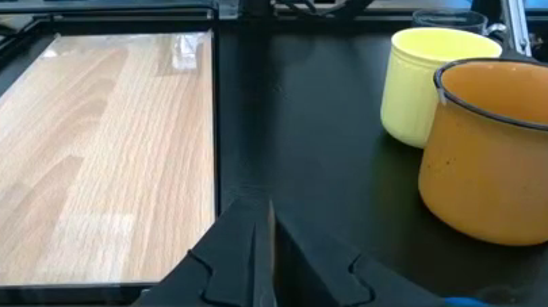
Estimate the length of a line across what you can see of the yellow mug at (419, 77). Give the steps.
Actual span ≈ 10.7 cm
Endpoints: (382, 123), (459, 29)
Span in pixels = √((459 − 382)² + (123 − 29)²) = 122 px
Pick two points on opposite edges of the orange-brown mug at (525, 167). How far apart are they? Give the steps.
Actual span ≈ 13.0 cm
Endpoints: (514, 244), (541, 64)
Span in pixels = √((541 − 514)² + (244 − 64)²) = 182 px
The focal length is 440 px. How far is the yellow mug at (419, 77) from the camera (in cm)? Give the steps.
Distance from the camera = focal length × actual span ÷ span in pixels = 440 × 10.7 ÷ 122 = 38.6 cm
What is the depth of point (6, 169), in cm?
31.1
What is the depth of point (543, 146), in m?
0.251
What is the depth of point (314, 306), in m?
0.070
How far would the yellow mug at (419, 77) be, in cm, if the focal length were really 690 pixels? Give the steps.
Distance from the camera = focal length × actual span ÷ span in pixels = 690 × 10.7 ÷ 122 = 60.5 cm
